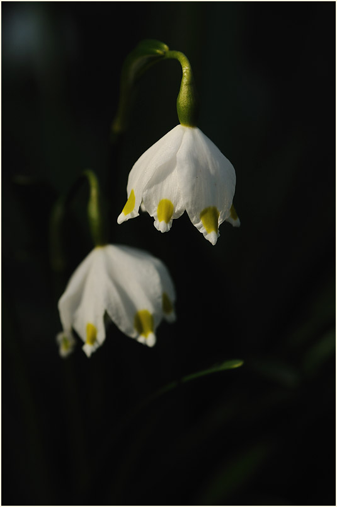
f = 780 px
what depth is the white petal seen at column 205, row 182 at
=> 154 millimeters
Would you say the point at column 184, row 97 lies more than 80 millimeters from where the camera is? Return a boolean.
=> true
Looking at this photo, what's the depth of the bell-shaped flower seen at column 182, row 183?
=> 152 millimeters
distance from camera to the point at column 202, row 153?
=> 156 millimeters
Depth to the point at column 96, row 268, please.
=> 177 millimeters
